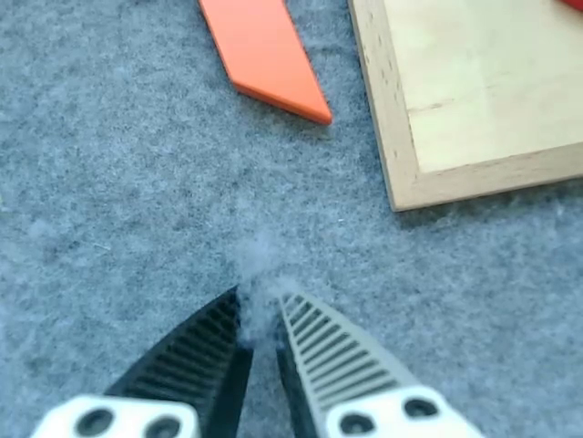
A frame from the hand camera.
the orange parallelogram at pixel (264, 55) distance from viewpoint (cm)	12.8
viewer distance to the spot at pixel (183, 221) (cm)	13.7
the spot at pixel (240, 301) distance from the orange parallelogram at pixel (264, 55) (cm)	7.7
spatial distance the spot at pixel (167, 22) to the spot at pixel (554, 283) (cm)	15.0
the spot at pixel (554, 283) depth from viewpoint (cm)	12.2
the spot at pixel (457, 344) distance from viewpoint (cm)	12.3
